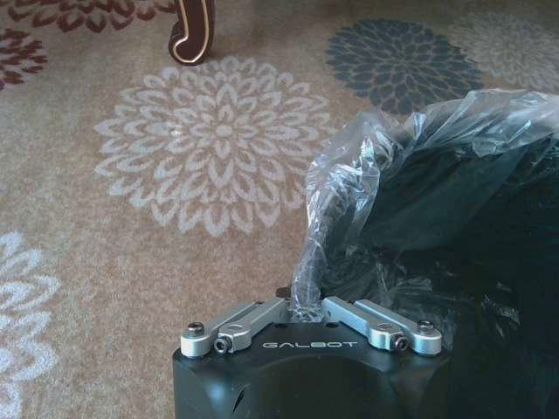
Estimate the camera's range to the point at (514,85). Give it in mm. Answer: Roughly 815 mm.
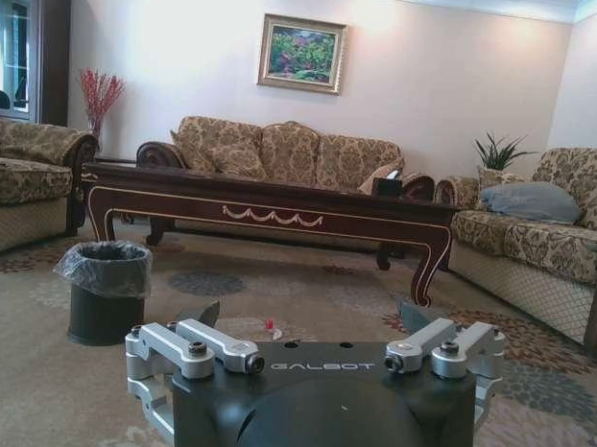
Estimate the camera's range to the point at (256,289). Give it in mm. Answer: Roughly 1791 mm.
